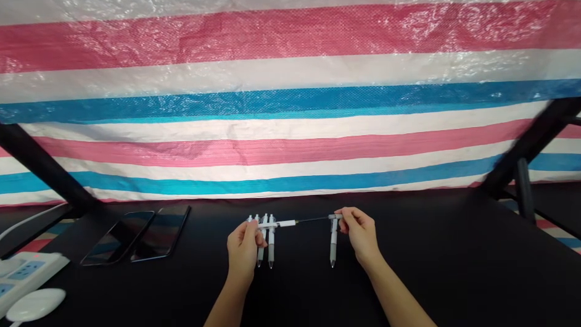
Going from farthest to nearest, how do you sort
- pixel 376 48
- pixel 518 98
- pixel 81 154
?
pixel 81 154, pixel 518 98, pixel 376 48

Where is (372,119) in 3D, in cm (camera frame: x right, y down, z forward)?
(15.0, -10.6, 34.4)

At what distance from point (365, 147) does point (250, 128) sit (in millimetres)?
240

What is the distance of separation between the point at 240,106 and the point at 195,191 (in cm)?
32.5

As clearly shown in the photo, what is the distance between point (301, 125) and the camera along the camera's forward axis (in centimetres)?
35.4

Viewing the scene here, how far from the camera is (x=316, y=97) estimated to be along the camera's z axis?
30.5cm

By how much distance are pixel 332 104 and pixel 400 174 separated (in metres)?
0.31

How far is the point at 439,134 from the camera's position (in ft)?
1.30

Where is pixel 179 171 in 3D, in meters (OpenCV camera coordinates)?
(-0.242, 0.022, 0.434)

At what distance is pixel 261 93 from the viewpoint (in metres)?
0.30

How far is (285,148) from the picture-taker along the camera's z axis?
1.285 feet

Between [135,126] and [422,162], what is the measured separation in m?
0.64

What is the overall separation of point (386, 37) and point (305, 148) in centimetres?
26.2

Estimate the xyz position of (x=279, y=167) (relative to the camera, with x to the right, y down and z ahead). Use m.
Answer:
(-0.024, 0.010, 0.426)

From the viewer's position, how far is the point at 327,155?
409 mm

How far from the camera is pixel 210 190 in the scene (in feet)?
1.63

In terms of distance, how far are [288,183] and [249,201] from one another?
16.5 cm

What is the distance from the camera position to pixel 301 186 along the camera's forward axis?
503 mm

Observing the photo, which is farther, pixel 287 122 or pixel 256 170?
pixel 256 170

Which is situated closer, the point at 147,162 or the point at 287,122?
the point at 287,122

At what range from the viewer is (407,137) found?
1.273 feet

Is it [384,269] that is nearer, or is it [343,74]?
[343,74]

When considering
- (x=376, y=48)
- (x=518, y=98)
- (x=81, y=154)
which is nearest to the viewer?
(x=376, y=48)
